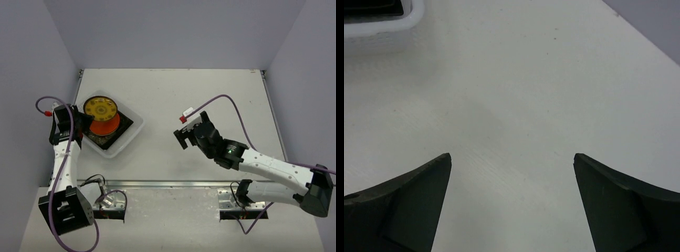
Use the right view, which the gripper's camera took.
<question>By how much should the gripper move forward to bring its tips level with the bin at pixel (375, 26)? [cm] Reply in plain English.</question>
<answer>The fingertips would come level with the bin at pixel (375, 26) after a forward move of 17.0 cm.</answer>
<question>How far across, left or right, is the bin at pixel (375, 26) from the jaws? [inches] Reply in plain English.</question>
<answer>Relative to the jaws, the side-to-side position of the bin at pixel (375, 26) is 6.4 in to the left.</answer>
